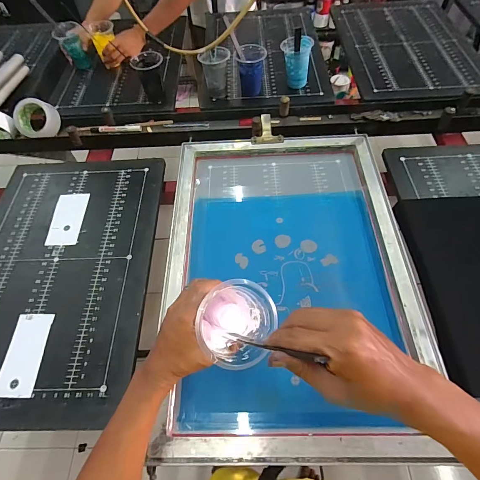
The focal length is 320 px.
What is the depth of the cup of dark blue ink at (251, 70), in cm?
90.7
